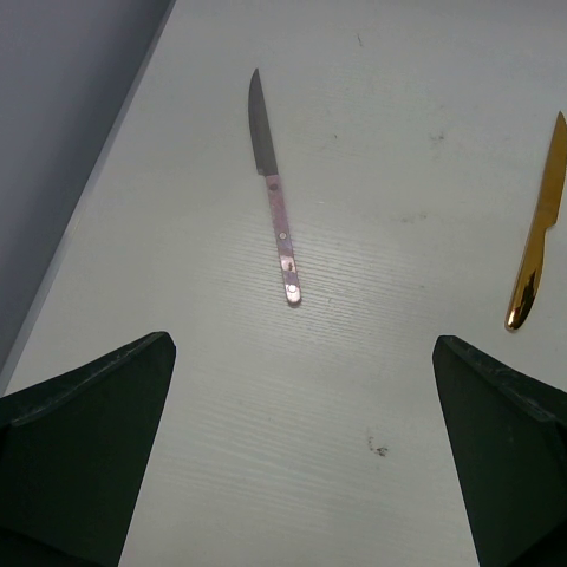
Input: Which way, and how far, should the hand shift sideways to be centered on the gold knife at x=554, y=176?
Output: 208mm to the right
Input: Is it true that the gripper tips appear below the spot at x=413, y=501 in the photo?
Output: no
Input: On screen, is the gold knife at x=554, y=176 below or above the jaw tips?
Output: above
